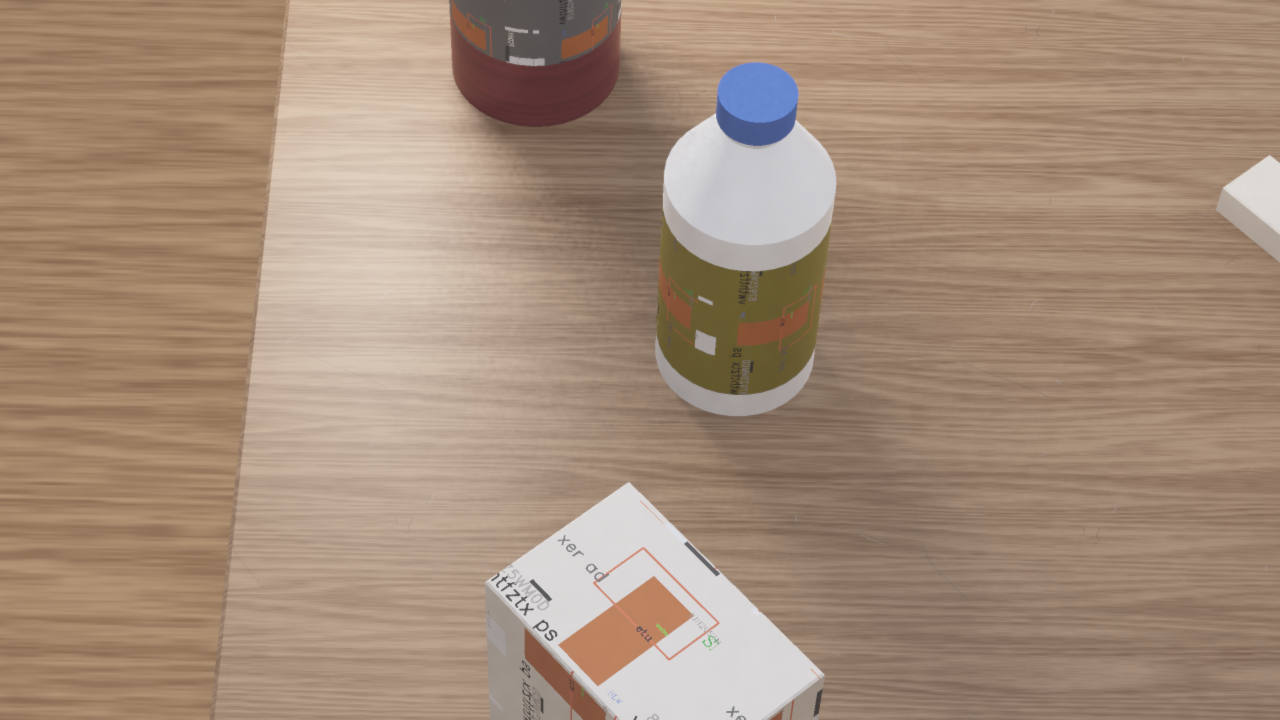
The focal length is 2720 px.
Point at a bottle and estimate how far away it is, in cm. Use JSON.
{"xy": [743, 249], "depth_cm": 102.9}
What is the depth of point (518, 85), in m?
1.19
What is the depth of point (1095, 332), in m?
1.15
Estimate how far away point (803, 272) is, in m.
1.05
